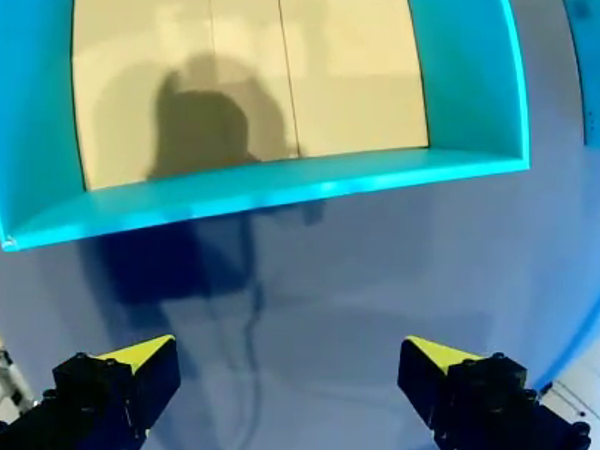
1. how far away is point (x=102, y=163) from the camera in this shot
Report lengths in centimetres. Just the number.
25.4
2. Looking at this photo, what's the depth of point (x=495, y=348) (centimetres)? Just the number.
45.2
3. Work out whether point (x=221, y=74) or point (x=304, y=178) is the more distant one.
point (x=221, y=74)
